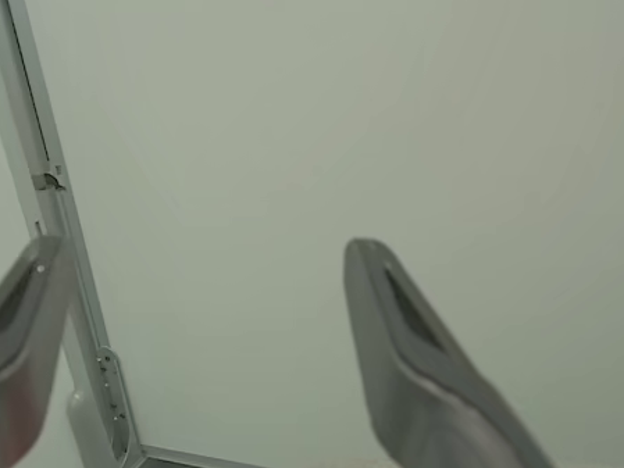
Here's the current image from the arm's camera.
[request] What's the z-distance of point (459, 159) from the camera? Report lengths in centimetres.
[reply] Looks like 68.4 cm.
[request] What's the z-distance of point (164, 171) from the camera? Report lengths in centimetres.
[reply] Looks like 79.9 cm.
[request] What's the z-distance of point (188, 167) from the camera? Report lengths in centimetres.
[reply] Looks like 78.7 cm.
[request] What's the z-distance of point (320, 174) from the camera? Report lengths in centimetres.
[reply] Looks like 73.5 cm.
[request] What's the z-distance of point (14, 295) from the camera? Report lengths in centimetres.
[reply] Looks like 8.7 cm.
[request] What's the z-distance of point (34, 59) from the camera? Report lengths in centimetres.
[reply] Looks like 79.5 cm.
